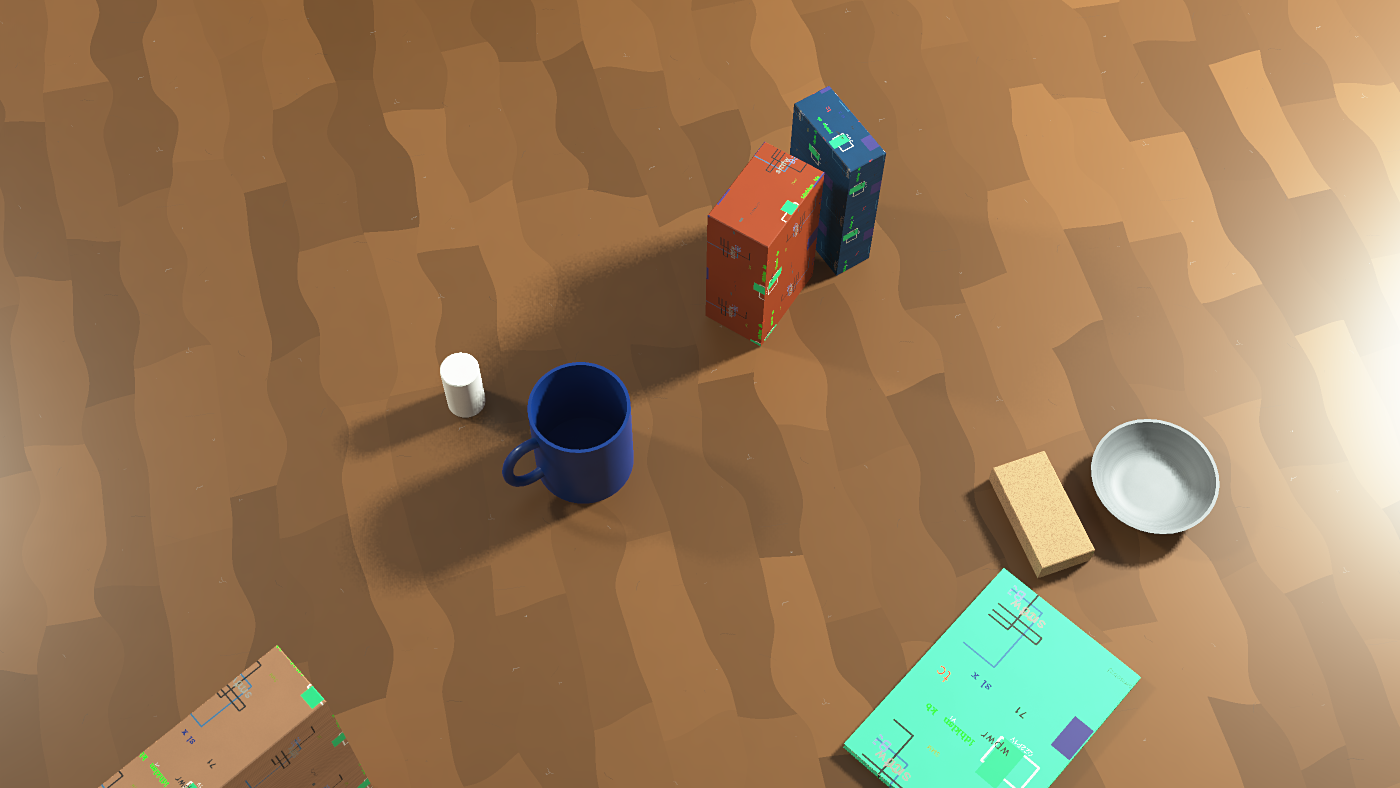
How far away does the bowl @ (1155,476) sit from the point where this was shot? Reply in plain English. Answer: That's 165 centimetres.
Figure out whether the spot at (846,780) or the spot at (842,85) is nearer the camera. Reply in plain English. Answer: It's the spot at (846,780).
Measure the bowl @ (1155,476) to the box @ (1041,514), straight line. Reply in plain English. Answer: My estimate is 12 centimetres.
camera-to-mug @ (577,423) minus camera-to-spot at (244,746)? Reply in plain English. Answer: Approximately 44 centimetres.
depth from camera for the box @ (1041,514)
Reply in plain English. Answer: It's roughly 161 centimetres from the lens.
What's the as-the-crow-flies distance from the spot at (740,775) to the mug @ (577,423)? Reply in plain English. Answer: I'd say 37 centimetres.
